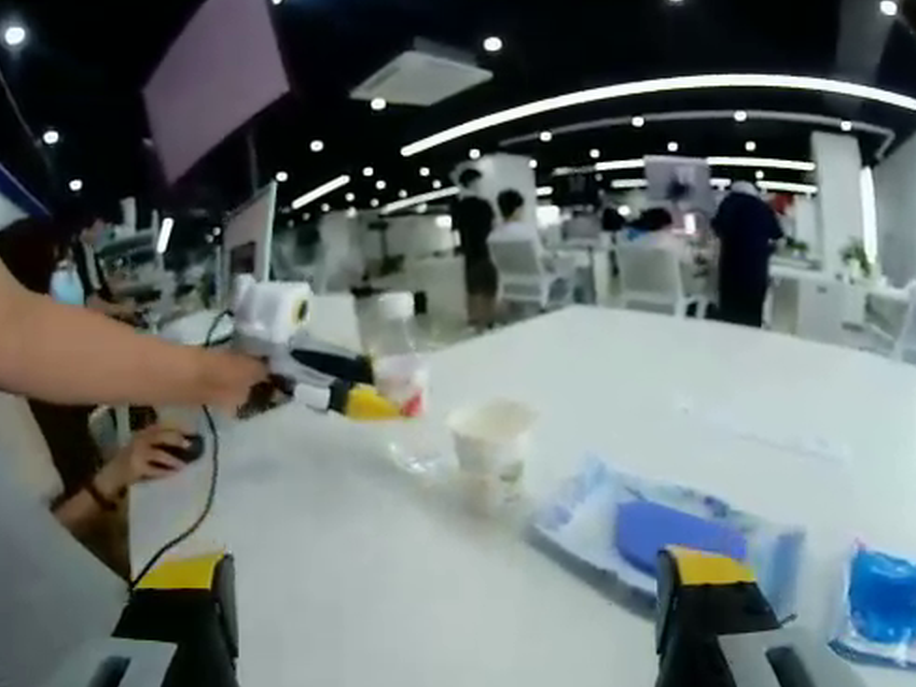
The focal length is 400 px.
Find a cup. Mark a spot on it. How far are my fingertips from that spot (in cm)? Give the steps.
Where the fingertips would meet: at (474, 548), depth ≈ 12.8 cm
Cup: at (489, 473), depth ≈ 29.9 cm
Ahead = object depth - fingertip depth = 29.9 - 12.8 = 17.1 cm
Right of the fingertips ≈ 2.6 cm
Down from the fingertips ≈ 1.2 cm
Total distance = √(ahead² + right² + down²) = √(17.1² + 2.6² + 1.2²) = 17.3 cm
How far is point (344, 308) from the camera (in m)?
2.125
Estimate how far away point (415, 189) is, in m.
4.730
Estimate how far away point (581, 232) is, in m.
3.328
